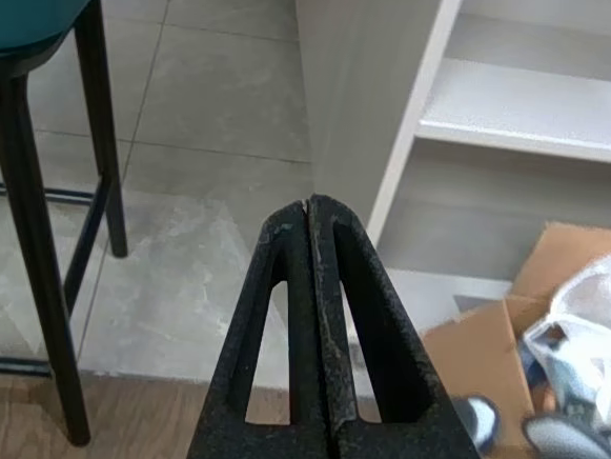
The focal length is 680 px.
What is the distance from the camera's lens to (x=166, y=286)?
3.674ft

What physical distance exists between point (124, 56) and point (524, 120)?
118.6 cm

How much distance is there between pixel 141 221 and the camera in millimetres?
1229

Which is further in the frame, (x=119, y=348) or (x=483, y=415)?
(x=119, y=348)

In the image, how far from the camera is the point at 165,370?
0.991 meters

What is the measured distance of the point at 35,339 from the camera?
3.224 feet

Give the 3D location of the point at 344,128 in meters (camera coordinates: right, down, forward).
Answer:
(0.056, -0.149, 1.026)

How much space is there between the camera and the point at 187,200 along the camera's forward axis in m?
1.304

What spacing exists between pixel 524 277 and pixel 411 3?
1.219 ft

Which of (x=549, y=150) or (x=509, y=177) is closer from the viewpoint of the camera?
(x=549, y=150)

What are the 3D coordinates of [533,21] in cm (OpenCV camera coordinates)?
(33.3, -30.5, 103.2)

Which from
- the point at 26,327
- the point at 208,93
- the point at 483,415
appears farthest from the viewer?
the point at 208,93

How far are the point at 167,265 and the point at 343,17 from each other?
20.14 inches

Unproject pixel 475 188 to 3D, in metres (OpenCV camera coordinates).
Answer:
(0.303, -0.072, 1.247)

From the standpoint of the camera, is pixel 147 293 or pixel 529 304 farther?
pixel 147 293

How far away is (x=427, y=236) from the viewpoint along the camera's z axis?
116.9 cm

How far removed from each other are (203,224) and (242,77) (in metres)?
0.588

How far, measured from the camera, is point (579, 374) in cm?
79.7

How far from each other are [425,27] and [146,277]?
25.68 inches

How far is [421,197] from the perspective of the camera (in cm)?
124.2

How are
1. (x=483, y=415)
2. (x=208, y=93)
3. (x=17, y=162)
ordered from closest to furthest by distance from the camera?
1. (x=17, y=162)
2. (x=483, y=415)
3. (x=208, y=93)

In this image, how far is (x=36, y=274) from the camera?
28.06 inches

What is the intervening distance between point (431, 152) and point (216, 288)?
17.36 inches
